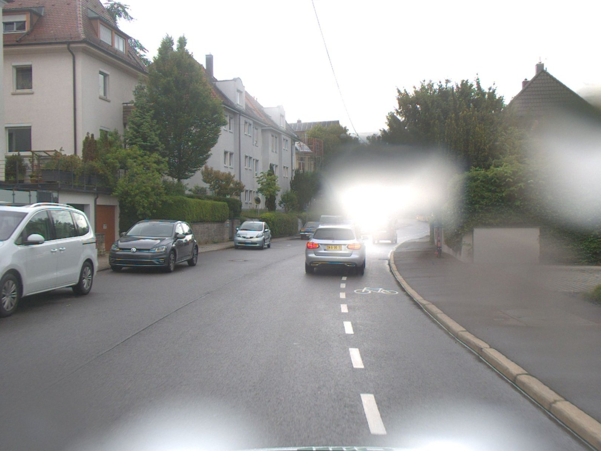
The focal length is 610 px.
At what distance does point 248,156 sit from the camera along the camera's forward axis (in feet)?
174

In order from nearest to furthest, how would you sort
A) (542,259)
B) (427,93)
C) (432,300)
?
(432,300) < (542,259) < (427,93)

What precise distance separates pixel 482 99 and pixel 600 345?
26.4m

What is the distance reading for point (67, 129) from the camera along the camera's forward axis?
31578 mm

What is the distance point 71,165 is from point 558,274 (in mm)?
20032

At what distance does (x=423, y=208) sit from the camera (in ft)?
116

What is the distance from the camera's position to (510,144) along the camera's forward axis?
29128 millimetres

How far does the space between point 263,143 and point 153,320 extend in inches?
2064

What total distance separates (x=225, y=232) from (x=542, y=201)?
22.3 metres

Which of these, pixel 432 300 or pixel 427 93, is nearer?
pixel 432 300

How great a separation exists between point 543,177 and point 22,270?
17476 mm

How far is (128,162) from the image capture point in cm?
3021

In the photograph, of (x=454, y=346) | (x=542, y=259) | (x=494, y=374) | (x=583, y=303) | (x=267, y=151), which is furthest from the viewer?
(x=267, y=151)

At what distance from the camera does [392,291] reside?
1348 cm

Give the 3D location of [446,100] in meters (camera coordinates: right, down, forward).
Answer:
(7.88, -6.40, 32.49)

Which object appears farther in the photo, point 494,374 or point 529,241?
point 529,241

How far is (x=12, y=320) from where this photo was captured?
8856 millimetres

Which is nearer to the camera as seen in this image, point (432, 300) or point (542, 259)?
point (432, 300)

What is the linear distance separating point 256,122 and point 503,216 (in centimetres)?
3778

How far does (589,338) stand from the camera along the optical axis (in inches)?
288

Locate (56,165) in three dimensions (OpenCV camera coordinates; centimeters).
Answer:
(-1020, -240, 2561)

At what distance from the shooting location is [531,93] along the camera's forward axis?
43658mm

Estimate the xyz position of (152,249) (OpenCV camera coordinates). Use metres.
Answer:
(-4.16, 0.65, 17.15)
